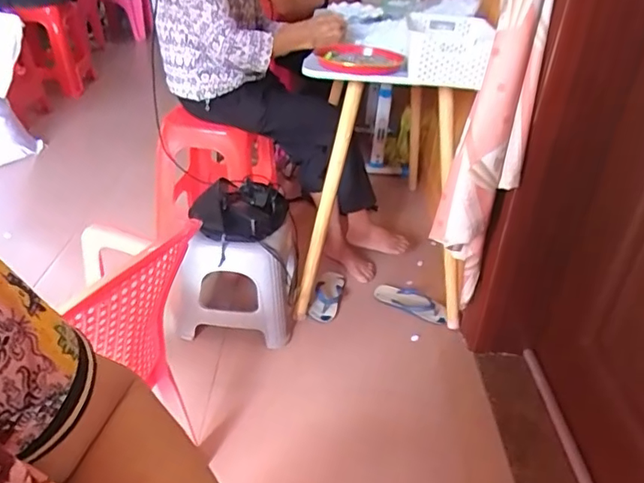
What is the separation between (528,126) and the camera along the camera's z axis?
1.112m

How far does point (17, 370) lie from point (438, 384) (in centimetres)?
130.6

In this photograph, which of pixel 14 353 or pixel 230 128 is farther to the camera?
pixel 230 128

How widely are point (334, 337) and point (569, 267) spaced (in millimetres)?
677

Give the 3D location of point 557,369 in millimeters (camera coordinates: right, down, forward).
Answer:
(642, 349, 1439)

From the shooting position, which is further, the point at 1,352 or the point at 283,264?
the point at 283,264

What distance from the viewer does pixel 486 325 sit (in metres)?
1.553

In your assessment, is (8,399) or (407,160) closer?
(8,399)

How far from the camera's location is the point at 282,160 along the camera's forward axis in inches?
93.36

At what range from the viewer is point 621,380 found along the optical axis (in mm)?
1219

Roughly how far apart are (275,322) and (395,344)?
359mm

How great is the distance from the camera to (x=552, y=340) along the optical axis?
1427 mm

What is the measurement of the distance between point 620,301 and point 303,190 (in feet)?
4.266

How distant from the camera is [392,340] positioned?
1553 millimetres

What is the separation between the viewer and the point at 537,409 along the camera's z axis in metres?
1.446

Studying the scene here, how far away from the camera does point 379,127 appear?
251.2 centimetres

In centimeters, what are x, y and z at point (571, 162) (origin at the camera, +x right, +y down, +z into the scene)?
(52.3, -16.6, 109.7)

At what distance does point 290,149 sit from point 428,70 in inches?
22.97

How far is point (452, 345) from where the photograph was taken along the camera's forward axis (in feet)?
5.001

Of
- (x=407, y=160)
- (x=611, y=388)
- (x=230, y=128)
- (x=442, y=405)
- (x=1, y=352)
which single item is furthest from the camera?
(x=407, y=160)

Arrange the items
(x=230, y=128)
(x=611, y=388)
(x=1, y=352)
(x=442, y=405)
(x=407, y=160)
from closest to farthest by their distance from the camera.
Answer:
(x=1, y=352) < (x=611, y=388) < (x=442, y=405) < (x=230, y=128) < (x=407, y=160)

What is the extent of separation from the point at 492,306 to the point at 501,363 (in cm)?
17.2

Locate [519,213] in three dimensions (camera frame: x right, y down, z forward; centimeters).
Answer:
(47.3, -6.7, 126.2)
